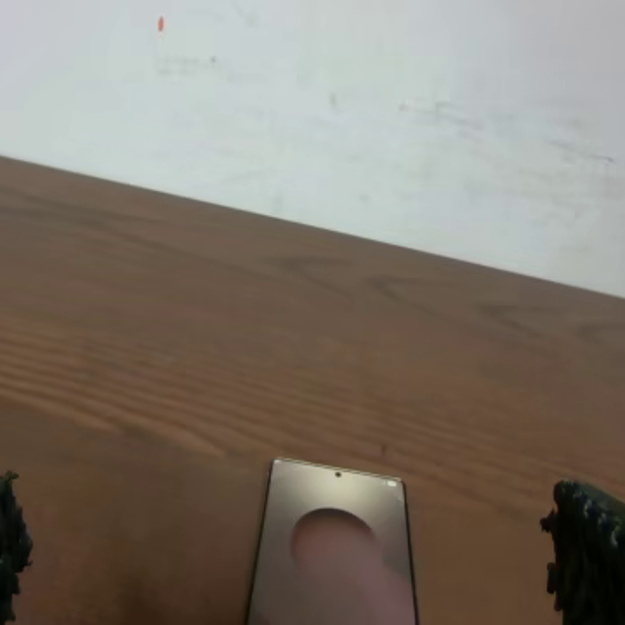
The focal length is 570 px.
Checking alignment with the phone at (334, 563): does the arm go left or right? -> right
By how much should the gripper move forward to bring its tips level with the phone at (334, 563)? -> 11.9 centimetres
